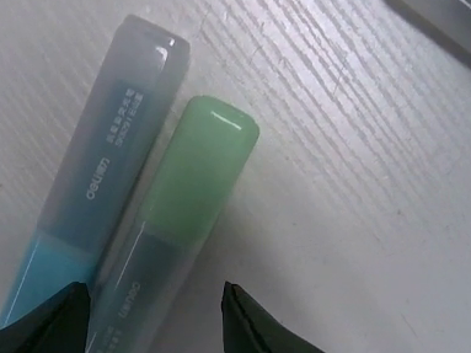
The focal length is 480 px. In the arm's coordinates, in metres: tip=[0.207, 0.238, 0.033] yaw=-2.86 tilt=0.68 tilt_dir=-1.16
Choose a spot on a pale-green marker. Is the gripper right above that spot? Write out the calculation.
Pale-green marker: at (182, 203)
Going straight down, the gripper lands at: (159, 285)
Offset right in the picture ≈ 0.007 m
Offset up in the picture ≈ 0.028 m
Picture right, in the arm's axes = (cos(yaw), sin(yaw)) = (cos(-2.86), sin(-2.86)) = (-0.961, -0.278)
Picture up, in the arm's axes = (-sin(yaw), cos(yaw)) = (0.278, -0.961)
Move = offset right × picture right + offset up × picture up = 0.007 × (-0.961, -0.278) + 0.028 × (0.278, -0.961) = (0.001, -0.029) m
Target = tip + move = (0.207, 0.238) + (0.001, -0.029) = (0.208, 0.209) m
Distance to move = √(0.001² + (-0.029)²) = 0.029 m
Lined up (within 0.02 m)? 0.029 ≥ 0.02, so no
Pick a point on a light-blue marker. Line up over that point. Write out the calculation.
Light-blue marker: at (89, 186)
Going straight down, the gripper lands at: (159, 285)
Offset right in the picture ≈ -0.023 m
Offset up in the picture ≈ 0.033 m
Picture right, in the arm's axes = (cos(yaw), sin(yaw)) = (cos(-2.86), sin(-2.86)) = (-0.961, -0.278)
Picture up, in the arm's axes = (-sin(yaw), cos(yaw)) = (0.278, -0.961)
Move = offset right × picture right + offset up × picture up = -0.023 × (-0.961, -0.278) + 0.033 × (0.278, -0.961) = (0.031, -0.025) m
Target = tip + move = (0.207, 0.238) + (0.031, -0.025) = (0.238, 0.213) m
Distance to move = √(0.031² + (-0.025)²) = 0.040 m
Lined up already (within 0.02 m)? 0.040 ≥ 0.02, so no
